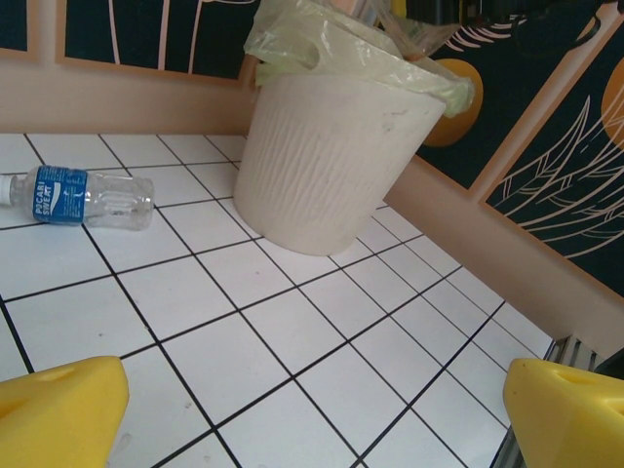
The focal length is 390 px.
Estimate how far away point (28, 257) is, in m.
0.391
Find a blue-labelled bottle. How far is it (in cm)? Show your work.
Pixel: (57, 195)
Endpoints: (72, 224), (79, 169)
Size in pixels = sqrt((79 - 72)^2 + (224 - 169)^2) = 55 px
True size: about 6.1 cm
Distance = focal length * true size / size in pixels = 390 * 6.1 / 55 = 43.3 cm
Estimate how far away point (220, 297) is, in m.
0.452
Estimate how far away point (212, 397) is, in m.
0.353
